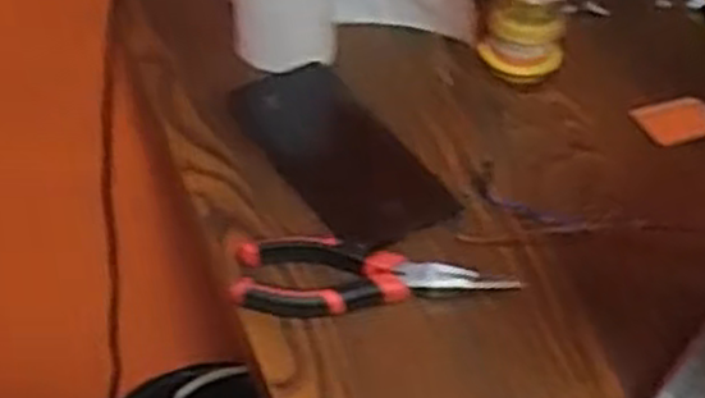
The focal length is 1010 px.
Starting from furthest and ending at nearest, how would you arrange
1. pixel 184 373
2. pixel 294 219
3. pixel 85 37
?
pixel 184 373 → pixel 85 37 → pixel 294 219

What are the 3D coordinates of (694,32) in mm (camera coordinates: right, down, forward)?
(253, -122, 758)

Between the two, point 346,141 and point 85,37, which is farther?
point 85,37

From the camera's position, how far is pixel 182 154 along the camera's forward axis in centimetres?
65.2

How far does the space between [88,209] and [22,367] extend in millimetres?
193

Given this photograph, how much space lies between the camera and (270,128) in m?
0.664

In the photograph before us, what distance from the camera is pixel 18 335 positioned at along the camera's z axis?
104.4 cm

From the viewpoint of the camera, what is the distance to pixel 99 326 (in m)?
1.069

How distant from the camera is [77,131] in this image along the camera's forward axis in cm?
95.1

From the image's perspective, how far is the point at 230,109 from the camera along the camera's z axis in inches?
26.68

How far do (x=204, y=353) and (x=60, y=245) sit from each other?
0.664ft

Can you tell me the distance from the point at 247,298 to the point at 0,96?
454 millimetres

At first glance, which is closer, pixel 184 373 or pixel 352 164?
pixel 352 164

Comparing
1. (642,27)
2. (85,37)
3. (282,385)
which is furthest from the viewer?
(85,37)

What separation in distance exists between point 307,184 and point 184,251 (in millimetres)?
451

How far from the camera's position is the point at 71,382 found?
1.075 metres

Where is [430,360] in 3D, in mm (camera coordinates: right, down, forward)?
(42, 87, 539)

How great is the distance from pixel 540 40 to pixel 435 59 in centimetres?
8.0

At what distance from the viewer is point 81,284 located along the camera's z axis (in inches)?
41.32

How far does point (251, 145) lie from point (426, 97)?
0.446 ft

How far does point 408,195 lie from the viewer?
608mm

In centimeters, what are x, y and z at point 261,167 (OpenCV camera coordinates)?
(-5.8, -2.0, 64.6)

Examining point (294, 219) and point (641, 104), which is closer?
point (294, 219)
